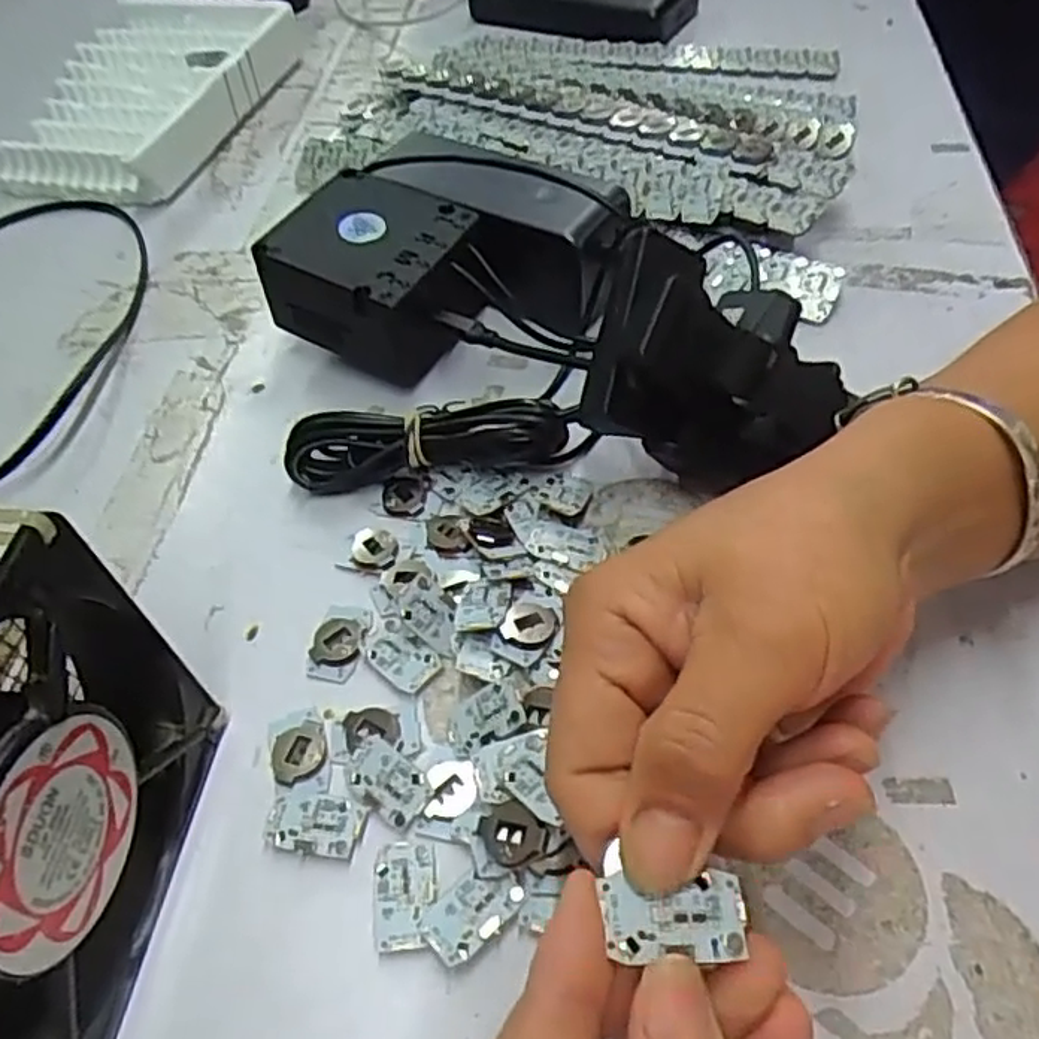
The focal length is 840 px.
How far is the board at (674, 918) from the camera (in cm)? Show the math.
Edges: (601, 920), (747, 914)
True size ≈ 3.0 cm
Apparent size = √((747 - 601)² + (920 - 914)²) = 146 px
Distance from the camera = focal length · true size / apparent size = 840 · 3.0 / 146 = 17.3 cm
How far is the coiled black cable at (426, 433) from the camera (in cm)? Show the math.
Edges: (285, 470), (579, 417)
True size ≈ 12.1 cm
Apparent size = √((579 - 285)² + (470 - 417)²) = 299 px
Distance from the camera = focal length · true size / apparent size = 840 · 12.1 / 299 = 34.0 cm
